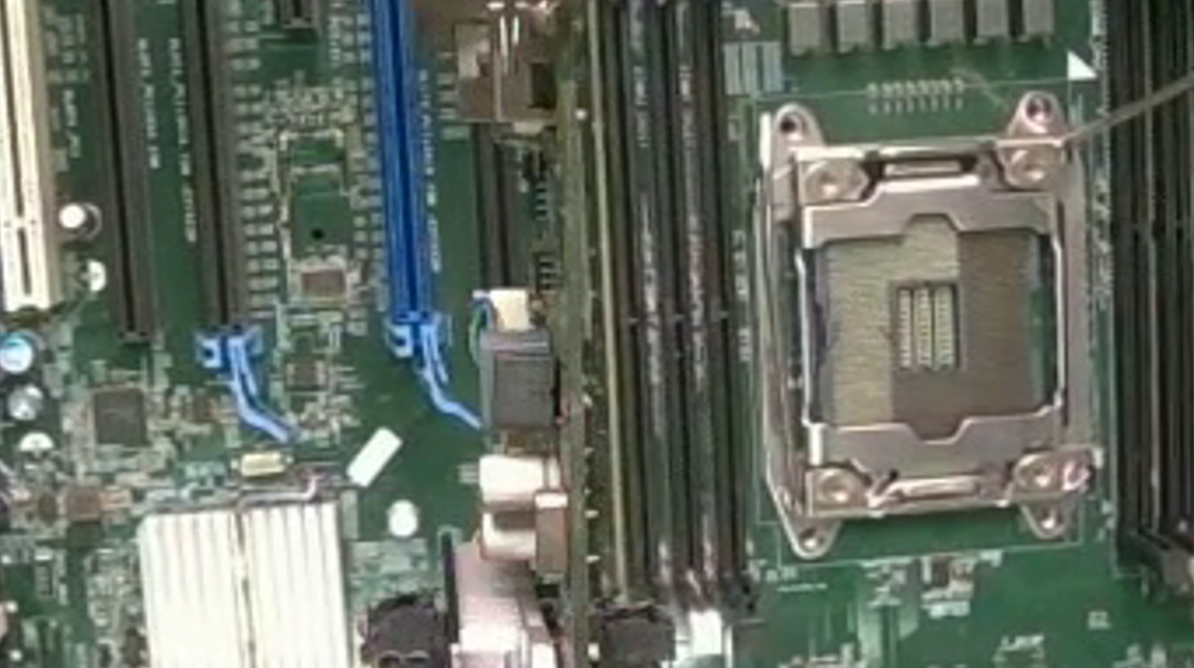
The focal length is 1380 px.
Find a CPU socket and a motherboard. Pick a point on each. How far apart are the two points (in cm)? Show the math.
CPU socket: pixel (922, 278), depth ≈ 30.8 cm
Motherboard: pixel (922, 375), depth ≈ 30.9 cm
Gap across the image ≈ 2.2 cm
Depth gap = 30.9 - 30.8 = 0.1 cm
Total distance = √(gap across the image² + depth gap²) = √(2.2² + 0.1²) = 2.2 cm
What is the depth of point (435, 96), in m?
0.303
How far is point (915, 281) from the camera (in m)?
0.308
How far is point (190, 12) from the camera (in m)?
0.294
